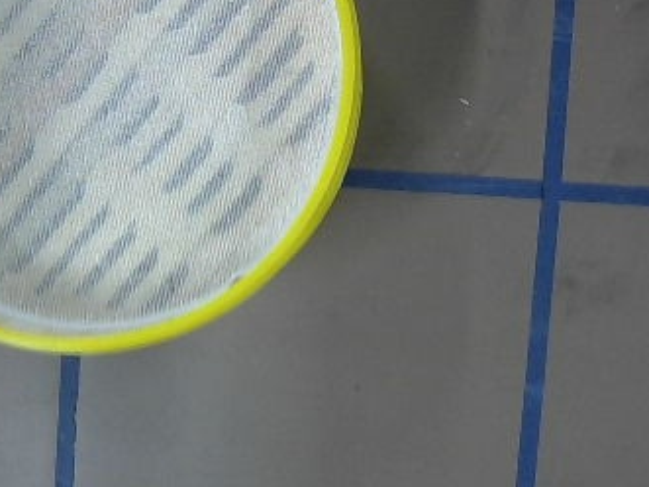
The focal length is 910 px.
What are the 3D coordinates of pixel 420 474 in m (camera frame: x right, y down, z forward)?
(0.051, 0.121, 0.484)

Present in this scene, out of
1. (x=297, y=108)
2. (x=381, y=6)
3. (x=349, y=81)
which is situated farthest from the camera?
(x=381, y=6)

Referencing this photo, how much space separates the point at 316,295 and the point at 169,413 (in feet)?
0.33

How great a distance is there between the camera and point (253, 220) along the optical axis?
1.250 feet

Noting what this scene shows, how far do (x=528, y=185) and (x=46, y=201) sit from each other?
0.24m

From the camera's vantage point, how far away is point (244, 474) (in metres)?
0.49

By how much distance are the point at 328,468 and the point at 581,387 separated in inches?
5.48

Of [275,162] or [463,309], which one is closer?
[275,162]

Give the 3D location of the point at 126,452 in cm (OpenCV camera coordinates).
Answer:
(-10.5, 11.1, 48.9)

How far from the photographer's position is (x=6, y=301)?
0.39 metres

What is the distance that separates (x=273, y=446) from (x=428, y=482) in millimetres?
84

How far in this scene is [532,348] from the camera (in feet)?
1.55

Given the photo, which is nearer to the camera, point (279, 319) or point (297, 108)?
point (297, 108)

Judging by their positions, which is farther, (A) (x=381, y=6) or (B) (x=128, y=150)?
(A) (x=381, y=6)

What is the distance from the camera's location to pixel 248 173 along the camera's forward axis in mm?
379

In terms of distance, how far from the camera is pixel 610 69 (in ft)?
1.49

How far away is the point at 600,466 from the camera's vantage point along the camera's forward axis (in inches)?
18.92

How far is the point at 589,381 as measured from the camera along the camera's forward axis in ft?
1.56

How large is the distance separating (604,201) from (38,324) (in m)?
0.28

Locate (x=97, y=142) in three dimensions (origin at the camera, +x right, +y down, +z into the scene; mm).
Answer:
(-96, -43, 382)

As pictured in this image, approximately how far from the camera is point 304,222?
34.4 cm

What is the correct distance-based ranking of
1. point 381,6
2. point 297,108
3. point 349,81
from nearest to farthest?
point 349,81
point 297,108
point 381,6

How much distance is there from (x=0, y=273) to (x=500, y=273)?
0.798 ft
